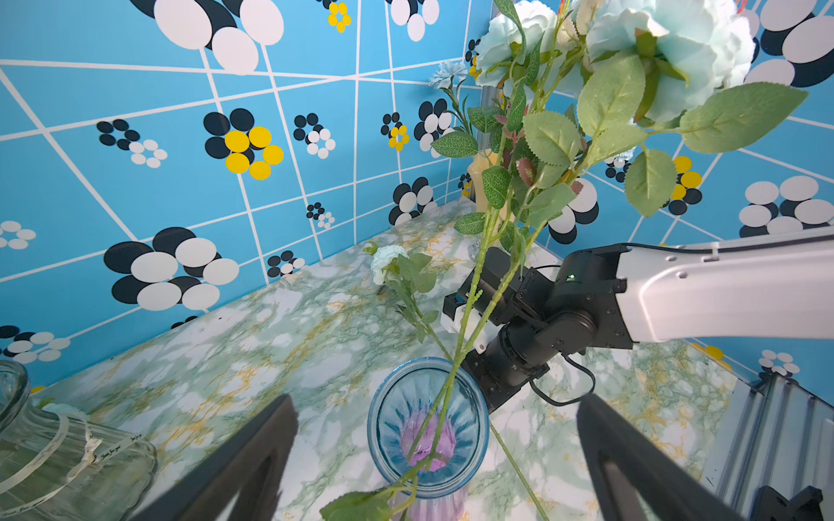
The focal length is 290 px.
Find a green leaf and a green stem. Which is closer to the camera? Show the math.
Green leaf: at (748, 109), depth ≈ 15.9 cm
Green stem: at (517, 465), depth ≈ 40.8 cm
Comparison: 15.9 < 40.8
Closer: green leaf
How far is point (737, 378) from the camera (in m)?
0.515
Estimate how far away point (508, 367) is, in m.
0.321
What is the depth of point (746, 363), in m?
0.559
